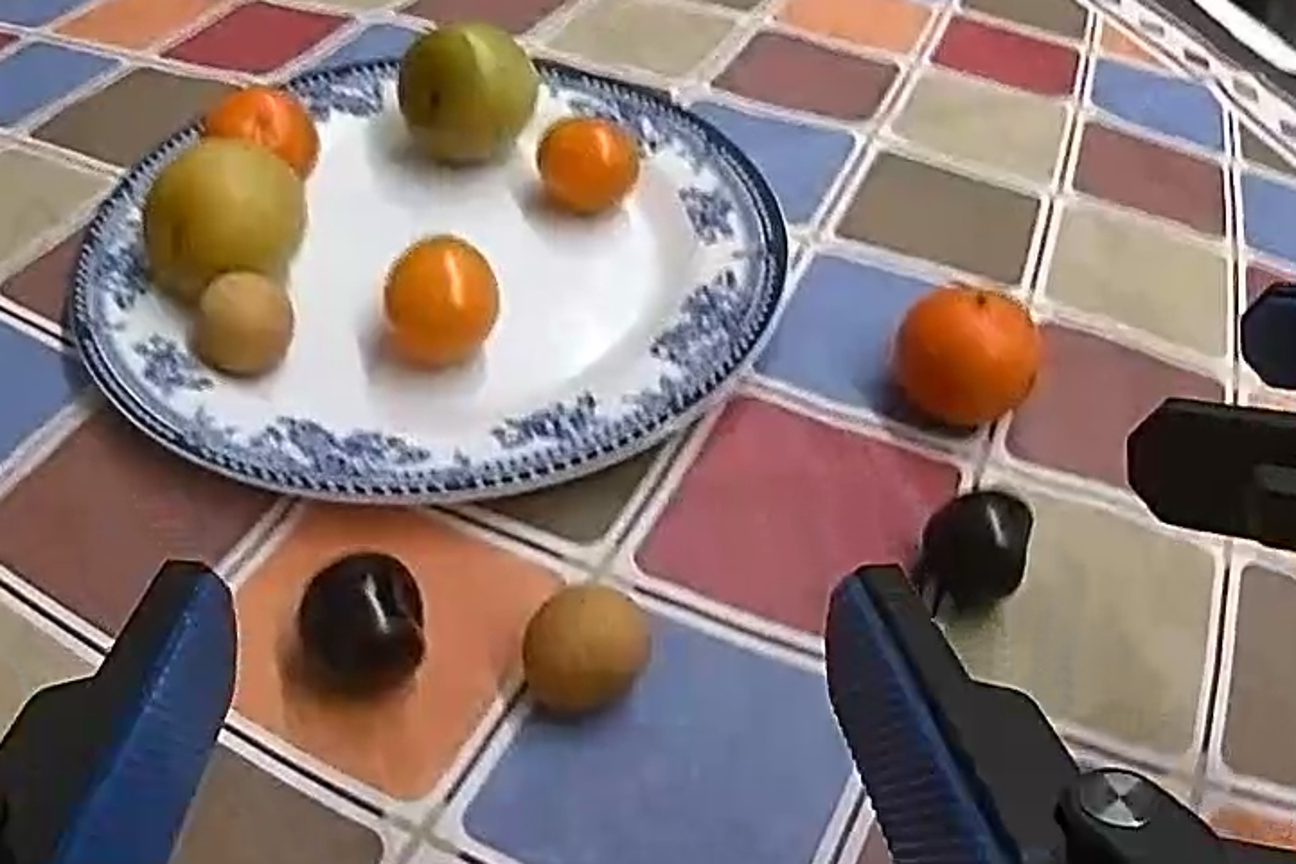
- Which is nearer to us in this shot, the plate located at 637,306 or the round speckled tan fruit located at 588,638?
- the round speckled tan fruit
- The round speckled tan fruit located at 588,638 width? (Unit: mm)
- approximately 25 mm
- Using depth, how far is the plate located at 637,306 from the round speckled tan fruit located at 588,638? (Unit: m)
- approximately 0.13 m
